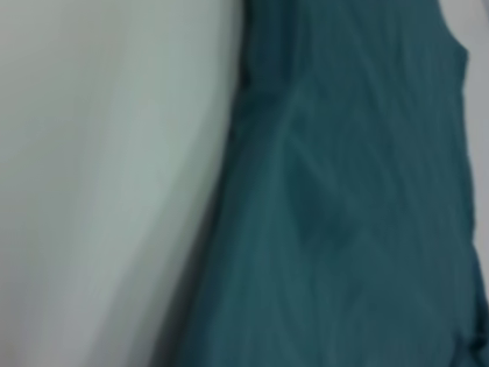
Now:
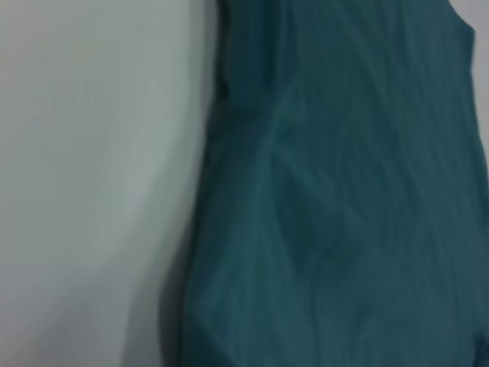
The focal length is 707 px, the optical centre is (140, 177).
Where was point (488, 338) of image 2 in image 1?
[466, 337]
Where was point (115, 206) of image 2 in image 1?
[153, 170]
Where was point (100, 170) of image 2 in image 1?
[142, 137]
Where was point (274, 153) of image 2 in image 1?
[287, 139]
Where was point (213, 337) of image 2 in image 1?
[232, 287]
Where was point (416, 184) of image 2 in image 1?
[407, 187]
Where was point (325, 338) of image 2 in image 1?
[322, 309]
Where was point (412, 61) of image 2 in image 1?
[410, 74]
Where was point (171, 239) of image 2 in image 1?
[196, 205]
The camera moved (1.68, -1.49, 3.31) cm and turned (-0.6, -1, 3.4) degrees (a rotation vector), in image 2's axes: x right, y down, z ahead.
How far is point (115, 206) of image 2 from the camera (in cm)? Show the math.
Same point in image 1: (153, 170)
Lens distortion: small
Without the rotation = (153, 170) rotated by (0.6, 1, -3.4) degrees = (165, 161)
Shift in x = 165 - 115 = 50 px
Pixels from centre = 165 - 140 = 25 px
Depth = (focal length * move right - pixels from centre * move ahead) / shift = (707 * 1.68 - 25 * 3.31) / 50 = (1187.76 - 82.75) / 50 = 1105.01 / 50 = 22.1 cm
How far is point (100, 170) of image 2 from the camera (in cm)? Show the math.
Same point in image 1: (142, 137)
Lens distortion: small
Without the rotation = (142, 137) rotated by (0.6, 1, -3.4) degrees = (152, 129)
Shift in x = 152 - 100 = 52 px
Pixels from centre = 152 - 140 = 12 px
Depth = (focal length * move right - pixels from centre * move ahead) / shift = (707 * 1.68 - 12 * 3.31) / 52 = (1187.76 - 39.72) / 52 = 1148.04 / 52 = 22.1 cm
